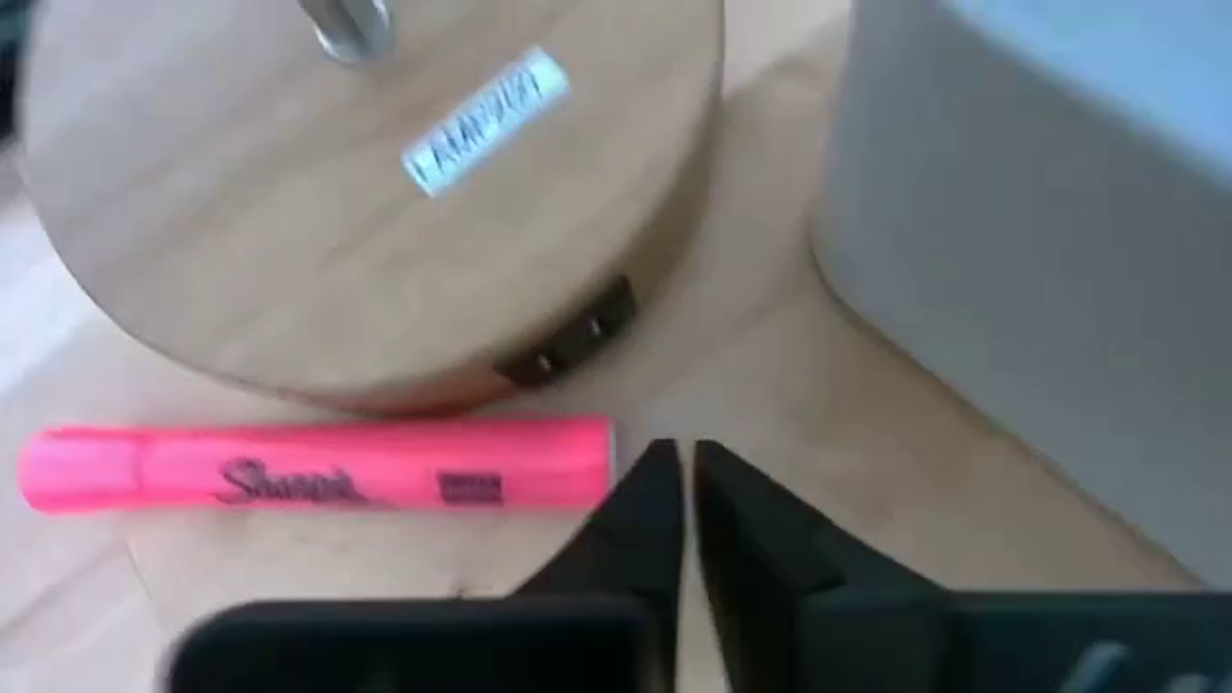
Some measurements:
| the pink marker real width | 1.6 cm |
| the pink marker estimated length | 11.8 cm |
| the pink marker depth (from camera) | 11.9 cm |
